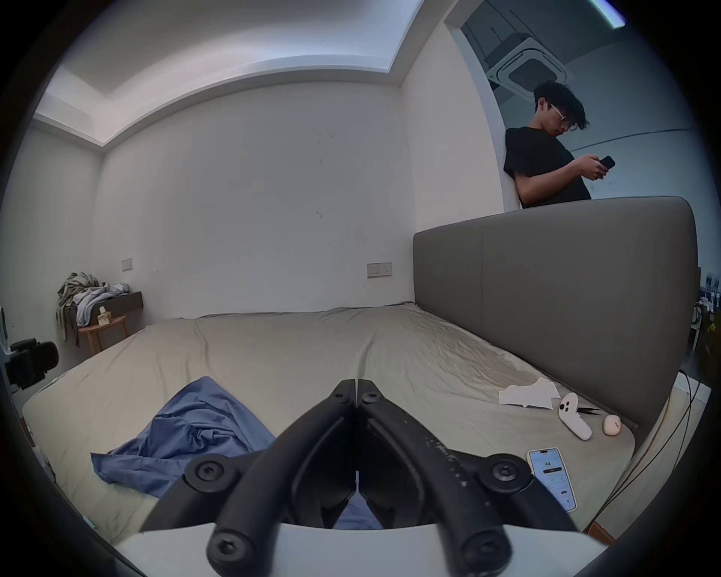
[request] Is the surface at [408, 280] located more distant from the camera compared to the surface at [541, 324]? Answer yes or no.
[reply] Yes
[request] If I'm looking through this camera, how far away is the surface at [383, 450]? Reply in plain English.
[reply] Relative to the camera, the surface at [383, 450] sits at a depth of 0.2 ft.
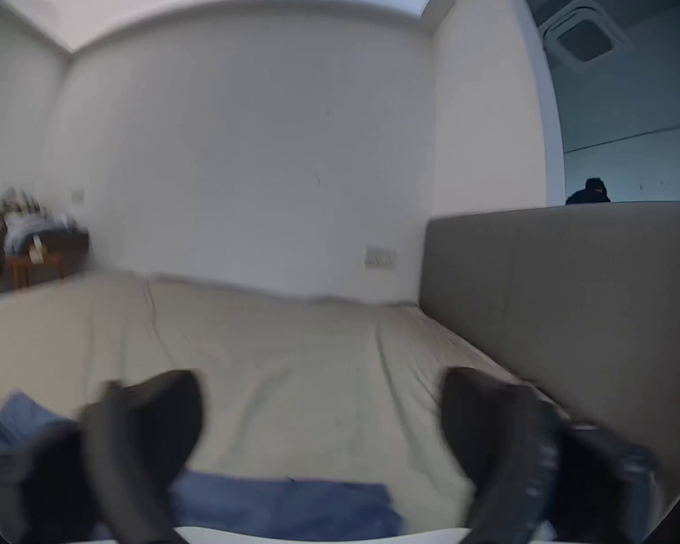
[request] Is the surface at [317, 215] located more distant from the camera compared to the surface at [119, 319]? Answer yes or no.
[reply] Yes
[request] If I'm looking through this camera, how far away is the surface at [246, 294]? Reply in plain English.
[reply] Relative to the camera, the surface at [246, 294] sits at a depth of 4.3 ft.
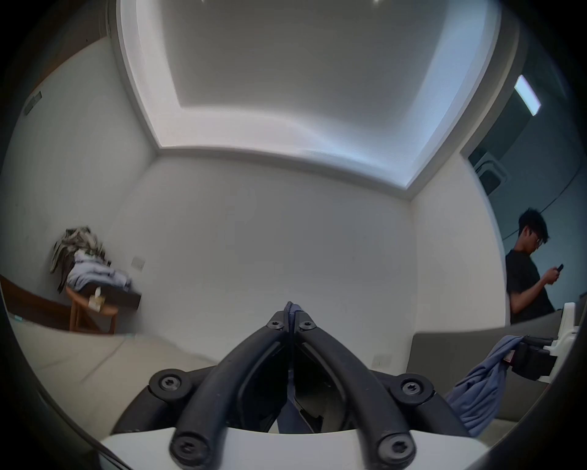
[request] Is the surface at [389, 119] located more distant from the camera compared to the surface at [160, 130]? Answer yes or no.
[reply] No
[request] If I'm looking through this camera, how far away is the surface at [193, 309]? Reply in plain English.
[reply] Relative to the camera, the surface at [193, 309] sits at a depth of 3.6 ft.
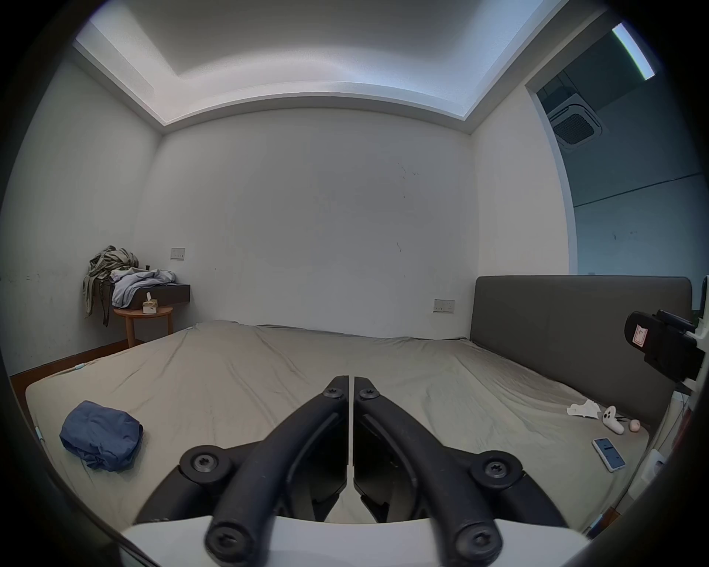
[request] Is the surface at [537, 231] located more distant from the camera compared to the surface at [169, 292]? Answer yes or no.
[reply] No
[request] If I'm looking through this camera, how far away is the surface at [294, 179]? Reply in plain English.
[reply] Relative to the camera, the surface at [294, 179] sits at a depth of 4.6 ft.
